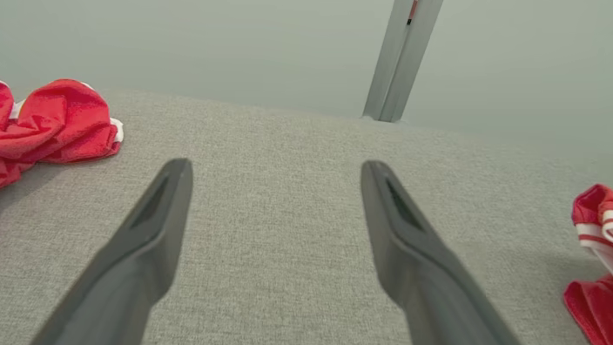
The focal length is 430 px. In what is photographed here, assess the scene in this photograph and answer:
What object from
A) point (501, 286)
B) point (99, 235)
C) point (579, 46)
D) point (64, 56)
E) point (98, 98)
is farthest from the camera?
point (579, 46)

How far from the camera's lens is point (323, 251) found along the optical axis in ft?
0.91

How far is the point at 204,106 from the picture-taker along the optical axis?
1.423 feet

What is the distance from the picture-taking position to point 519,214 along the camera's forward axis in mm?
356

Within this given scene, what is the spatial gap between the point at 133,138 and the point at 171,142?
3.3cm

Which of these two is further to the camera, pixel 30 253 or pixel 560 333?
pixel 560 333

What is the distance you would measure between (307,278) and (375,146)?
19.3 cm

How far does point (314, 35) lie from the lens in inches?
27.93

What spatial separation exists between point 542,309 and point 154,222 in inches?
10.55

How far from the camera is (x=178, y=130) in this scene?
1.218 ft

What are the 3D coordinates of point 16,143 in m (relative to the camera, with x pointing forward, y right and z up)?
(0.247, -0.181, 0.018)

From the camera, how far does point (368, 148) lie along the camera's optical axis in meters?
0.41

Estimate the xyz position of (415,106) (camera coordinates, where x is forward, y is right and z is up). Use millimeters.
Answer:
(802, 200, 123)

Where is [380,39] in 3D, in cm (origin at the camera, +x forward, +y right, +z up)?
(72.5, 12.5, 22.6)

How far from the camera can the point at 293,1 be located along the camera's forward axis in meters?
0.68

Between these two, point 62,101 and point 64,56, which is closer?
point 62,101

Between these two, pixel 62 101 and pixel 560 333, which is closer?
pixel 560 333

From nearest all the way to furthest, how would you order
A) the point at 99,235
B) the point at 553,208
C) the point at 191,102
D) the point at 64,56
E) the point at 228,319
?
the point at 228,319
the point at 99,235
the point at 553,208
the point at 191,102
the point at 64,56

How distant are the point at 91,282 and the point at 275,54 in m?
0.69

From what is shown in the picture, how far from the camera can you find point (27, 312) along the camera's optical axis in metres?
0.20

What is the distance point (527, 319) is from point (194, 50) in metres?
0.62

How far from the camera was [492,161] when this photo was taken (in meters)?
0.44

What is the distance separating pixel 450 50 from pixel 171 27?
1.562ft
